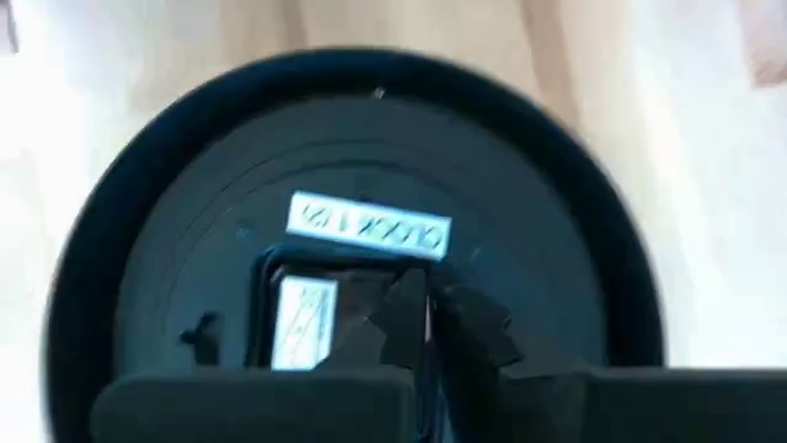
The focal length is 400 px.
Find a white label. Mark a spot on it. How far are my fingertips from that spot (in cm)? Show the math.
Where the fingertips would meet: pixel (430, 291), depth ≈ 10.9 cm
White label: pixel (308, 294), depth ≈ 12.7 cm
Forward = object depth - fingertip depth = 12.7 - 10.9 = 1.8 cm
Right of the fingertips ≈ -3.7 cm
Down from the fingertips ≈ 0.4 cm
Straight-line distance = √(forward² + right² + down²) = √(1.8² + (-3.7)² + 0.4²) = 4.1 cm
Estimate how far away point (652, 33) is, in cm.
17.5
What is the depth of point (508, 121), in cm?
14.9
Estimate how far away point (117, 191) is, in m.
0.140
